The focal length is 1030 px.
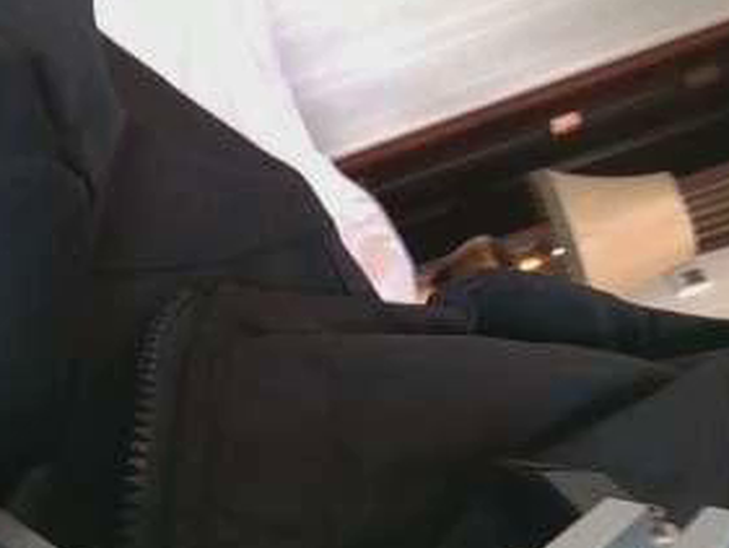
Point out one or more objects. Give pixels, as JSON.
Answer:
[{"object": "zipper", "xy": [143, 393]}]

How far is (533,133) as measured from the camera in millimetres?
3867

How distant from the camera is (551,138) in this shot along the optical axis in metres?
3.87

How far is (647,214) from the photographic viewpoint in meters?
2.65

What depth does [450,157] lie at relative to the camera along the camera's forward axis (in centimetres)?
389.7

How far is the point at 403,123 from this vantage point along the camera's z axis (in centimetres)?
394.8

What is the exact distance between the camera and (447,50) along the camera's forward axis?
3801mm

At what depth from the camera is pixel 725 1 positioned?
383.0 cm
